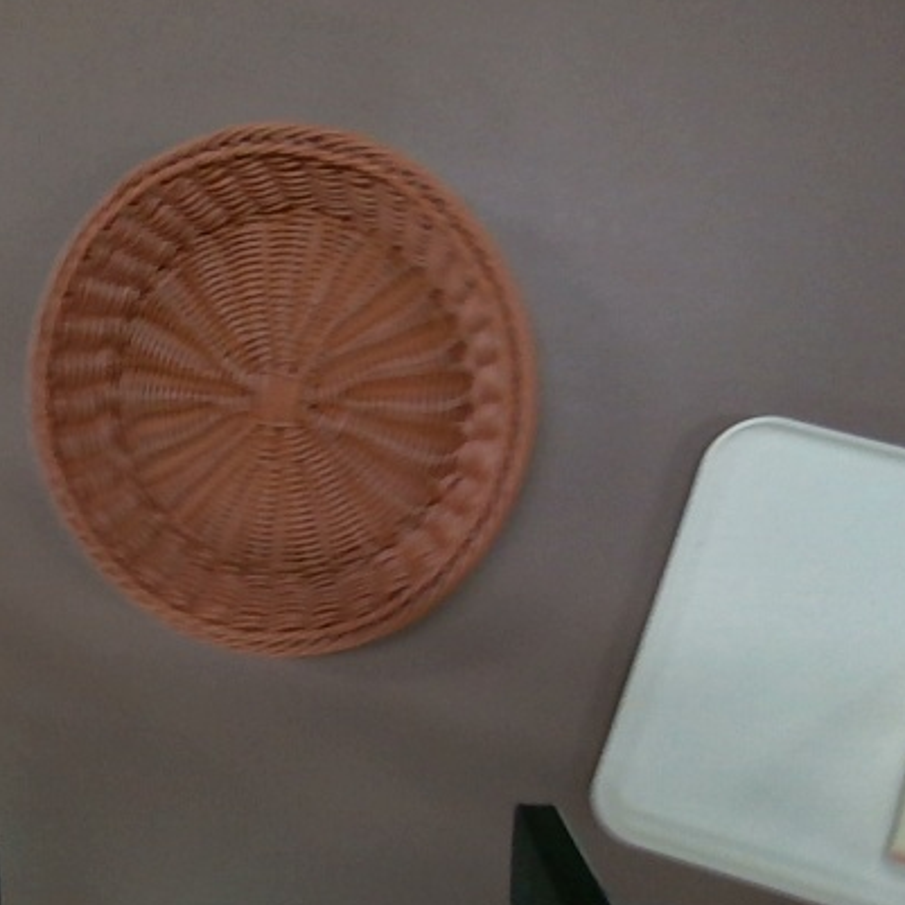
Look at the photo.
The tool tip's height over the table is thirty-eight centimetres.
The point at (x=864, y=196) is zero centimetres above the table.
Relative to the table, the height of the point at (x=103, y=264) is four centimetres.
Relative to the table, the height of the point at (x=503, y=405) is four centimetres.
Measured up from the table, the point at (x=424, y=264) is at two centimetres.
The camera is fifty-three centimetres above the table.
